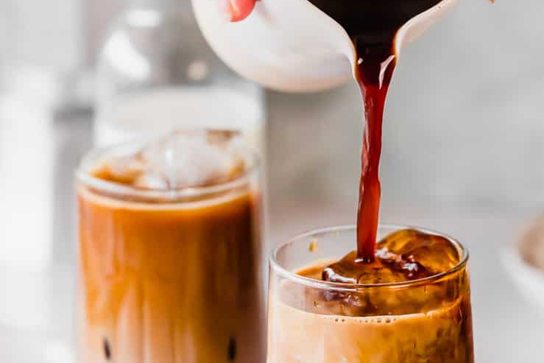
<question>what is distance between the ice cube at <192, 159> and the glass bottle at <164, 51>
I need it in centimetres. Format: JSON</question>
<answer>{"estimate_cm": 22.3}</answer>
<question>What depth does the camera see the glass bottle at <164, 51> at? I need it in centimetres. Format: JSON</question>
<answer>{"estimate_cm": 87.6}</answer>
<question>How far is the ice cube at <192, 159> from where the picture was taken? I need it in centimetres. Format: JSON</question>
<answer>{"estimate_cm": 66.0}</answer>
